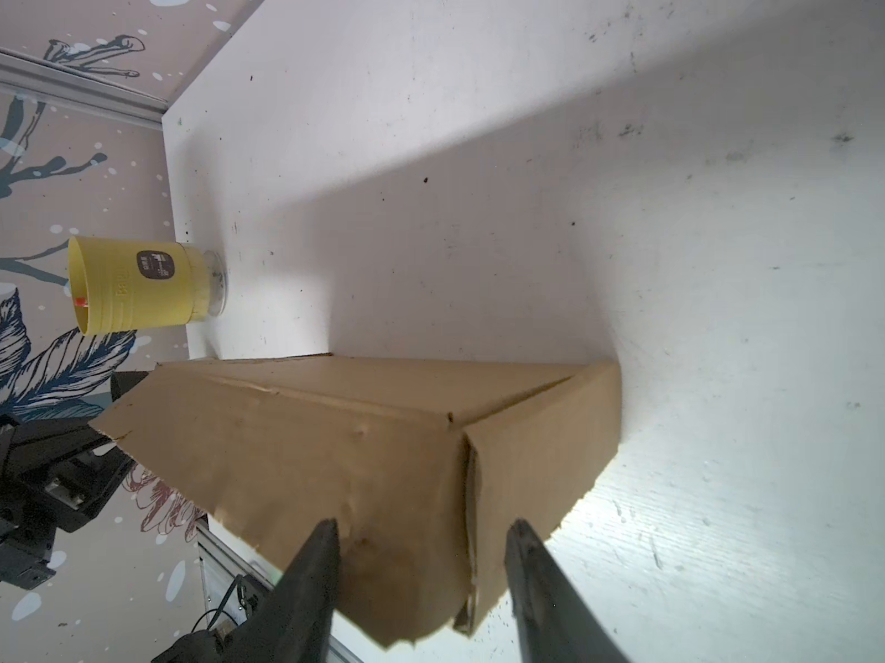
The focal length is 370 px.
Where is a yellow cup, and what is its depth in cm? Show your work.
Position in the image: (136, 284)
Endpoints: (145, 241), (145, 327)
Size in the image = 327 − 241 = 86 px
Actual size ≈ 10.4 cm
Depth = focal length × actual size / size in the image = 370 × 10.4 / 86 = 44.7 cm
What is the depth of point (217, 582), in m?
0.698
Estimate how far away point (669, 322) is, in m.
0.204
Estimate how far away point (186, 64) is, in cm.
57.8
